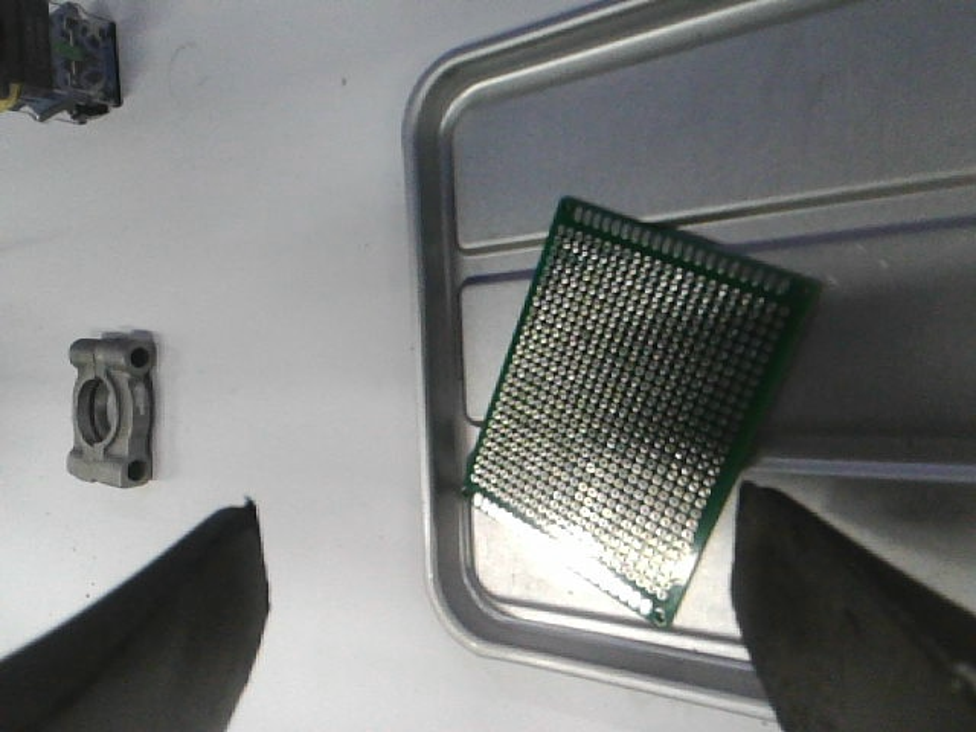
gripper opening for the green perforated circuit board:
6.0 centimetres
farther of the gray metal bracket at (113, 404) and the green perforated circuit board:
the gray metal bracket
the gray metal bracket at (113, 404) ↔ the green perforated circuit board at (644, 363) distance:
20.1 centimetres
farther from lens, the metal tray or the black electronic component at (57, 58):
the black electronic component
